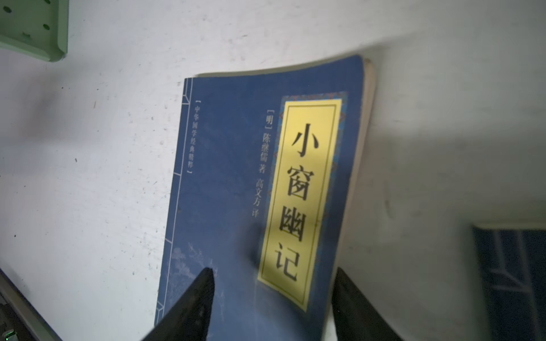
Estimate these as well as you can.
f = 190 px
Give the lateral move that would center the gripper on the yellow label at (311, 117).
0.8 inches right, approximately.
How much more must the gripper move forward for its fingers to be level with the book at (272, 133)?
Around 1.6 inches forward.
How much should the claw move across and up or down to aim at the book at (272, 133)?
Translate 0.1 inches right and 2.2 inches up.
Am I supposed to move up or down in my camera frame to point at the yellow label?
Go up.
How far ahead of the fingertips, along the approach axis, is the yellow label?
1.2 inches forward.
